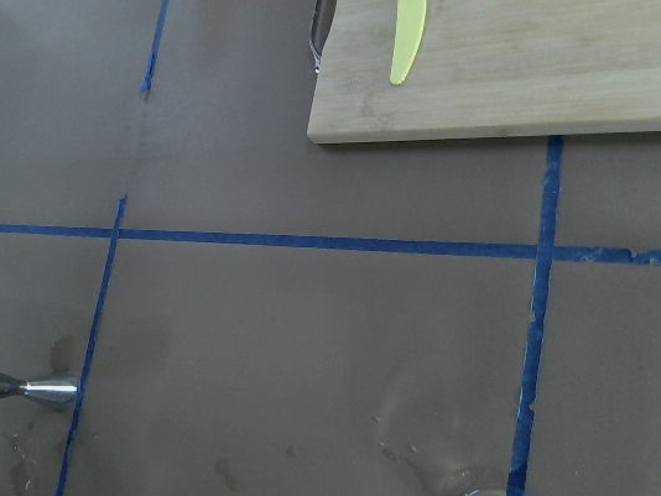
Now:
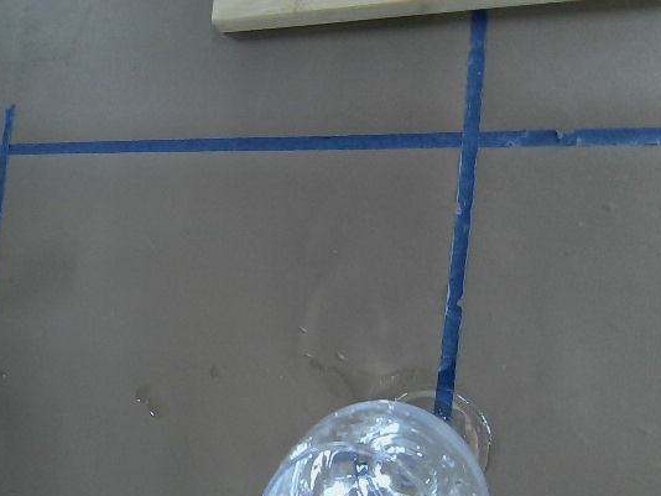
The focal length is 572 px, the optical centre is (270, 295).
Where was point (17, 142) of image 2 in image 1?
[127, 228]
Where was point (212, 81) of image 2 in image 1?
[304, 185]
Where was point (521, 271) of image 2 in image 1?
[594, 381]
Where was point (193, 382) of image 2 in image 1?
[270, 460]
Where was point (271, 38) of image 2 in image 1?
[360, 151]
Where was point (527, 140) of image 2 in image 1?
[601, 256]
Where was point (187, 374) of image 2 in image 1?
[265, 451]
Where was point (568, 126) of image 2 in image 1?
[642, 246]
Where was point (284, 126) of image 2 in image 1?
[367, 229]
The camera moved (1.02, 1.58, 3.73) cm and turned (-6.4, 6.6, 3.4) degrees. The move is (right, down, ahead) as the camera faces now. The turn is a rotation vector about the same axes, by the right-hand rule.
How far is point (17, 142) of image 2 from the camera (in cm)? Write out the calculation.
Match in image 1: (127, 228)
Lens distortion: small
Without the rotation = (127, 228) rotated by (6.4, -6.6, -3.4) degrees = (45, 169)
Parallax in x = 45 − 17 = 28 px
Pixels from centre = 45 − 270 = -225 px
Depth = (focal length × move right − pixels from centre × move ahead) / parallax = (572 × 1.02 − (-225) × 3.73) / 28 = (583.44 − (-839.25)) / 28 = 1422.69 / 28 = 50.8 cm
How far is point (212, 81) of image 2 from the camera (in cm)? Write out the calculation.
Match in image 1: (304, 185)
Lens distortion: small
Without the rotation = (304, 185) rotated by (6.4, -6.6, -3.4) degrees = (229, 117)
Parallax in y = 117 − 81 = 36 px
Pixels from centre = 117 − 295 = -178 px
Depth = (focal length × move down − pixels from centre × move ahead) / parallax = (572 × 1.58 − (-178) × 3.73) / 36 = (903.76 − (-663.94)) / 36 = 1567.7 / 36 = 43.5 cm
